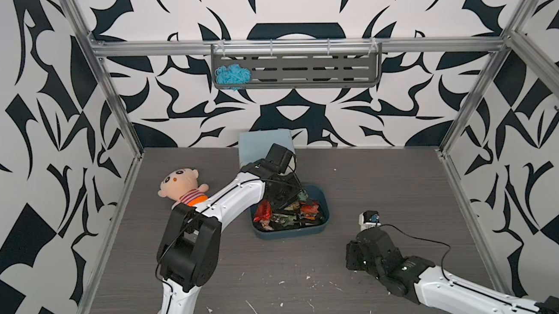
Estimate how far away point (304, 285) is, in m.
0.896
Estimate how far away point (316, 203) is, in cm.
104.4
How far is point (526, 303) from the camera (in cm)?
47.0
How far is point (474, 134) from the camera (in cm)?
110.6
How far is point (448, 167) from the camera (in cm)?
123.1
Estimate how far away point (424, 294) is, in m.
0.583
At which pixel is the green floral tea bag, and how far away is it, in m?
(292, 220), 0.969 m
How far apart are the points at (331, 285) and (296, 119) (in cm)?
58.8
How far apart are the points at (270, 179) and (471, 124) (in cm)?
82.3
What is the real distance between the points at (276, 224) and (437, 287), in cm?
50.3
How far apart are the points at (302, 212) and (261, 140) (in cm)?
26.1
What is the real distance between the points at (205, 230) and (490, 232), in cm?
93.1
